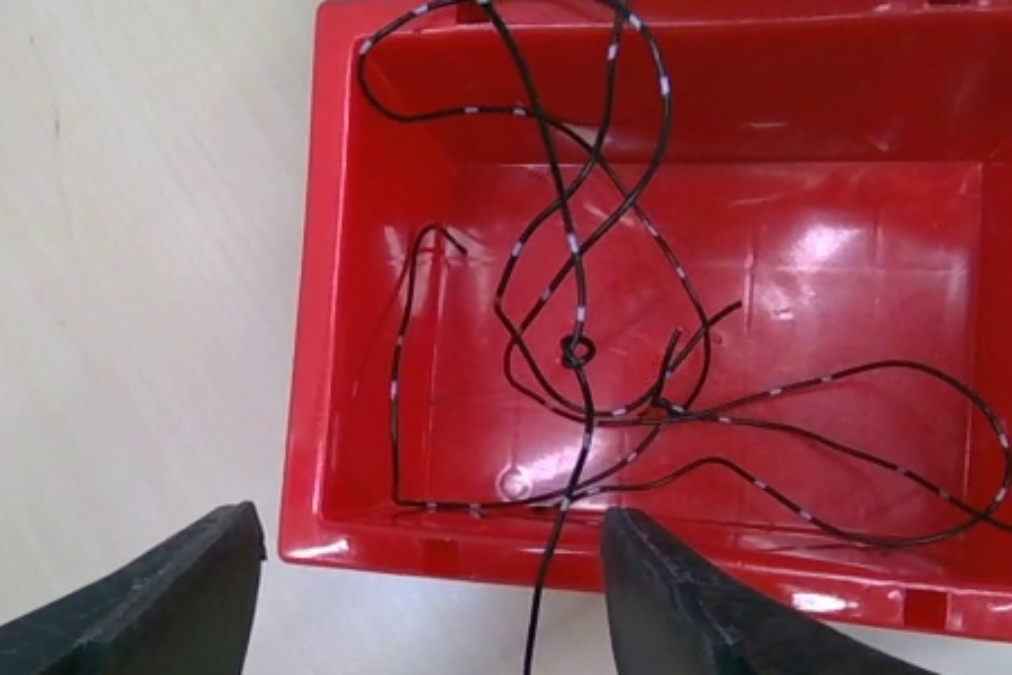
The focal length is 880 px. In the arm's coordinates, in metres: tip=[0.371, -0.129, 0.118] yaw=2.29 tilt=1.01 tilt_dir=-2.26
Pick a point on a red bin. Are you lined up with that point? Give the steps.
Red bin: at (345, 277)
Going straight down, the gripper lands at: (463, 521)
Gap right in the image ≈ -0.025 m
Gap up in the image ≈ 0.051 m
Image right, in the arm's axes = (cos(yaw), sin(yaw)) = (cos(2.29), sin(2.29)) = (-0.659, 0.752)
Image up, in the arm's axes = (-sin(yaw), cos(yaw)) = (-0.752, -0.659)
Move = gap right * image right + gap up * image up = -0.025 * (-0.659, 0.752) + 0.051 * (-0.752, -0.659) = (-0.022, -0.052) m
Target = tip + move = (0.371, -0.129) + (-0.022, -0.052) = (0.349, -0.181) m
Length of the move = sqrt((-0.022)^2 + (-0.052)^2) = 0.056 m
Lined up (within 0.02 m)? 0.056 >= 0.02, so no
